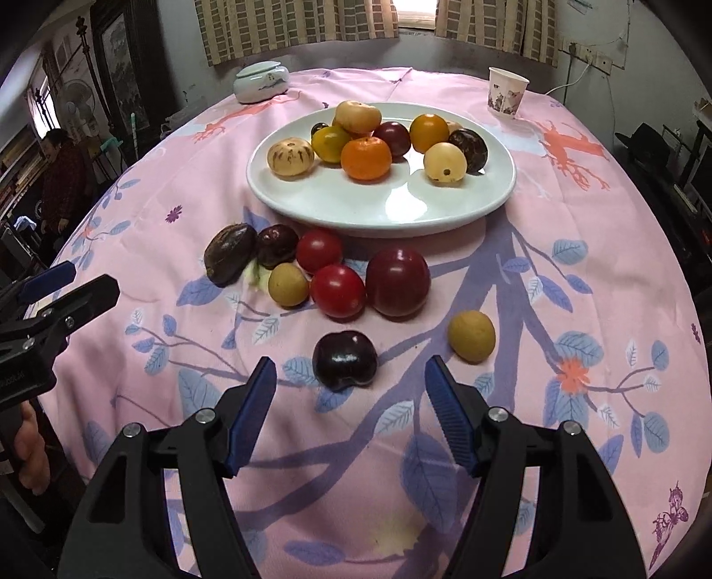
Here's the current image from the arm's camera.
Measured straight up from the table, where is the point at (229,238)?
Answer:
About 1.0 in
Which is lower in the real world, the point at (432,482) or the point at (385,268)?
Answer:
The point at (432,482)
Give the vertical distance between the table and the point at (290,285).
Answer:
About 0.6 in
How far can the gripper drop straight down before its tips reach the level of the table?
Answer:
About 0.7 in
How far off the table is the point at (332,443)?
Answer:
About 0.0 in
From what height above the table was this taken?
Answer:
About 5.7 in
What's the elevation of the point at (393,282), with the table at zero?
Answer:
About 1.0 in
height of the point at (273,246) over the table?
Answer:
About 0.6 in
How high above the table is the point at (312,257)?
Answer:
About 0.7 in
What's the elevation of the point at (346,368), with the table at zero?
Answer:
About 0.7 in
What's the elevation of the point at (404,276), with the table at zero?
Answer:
About 1.1 in
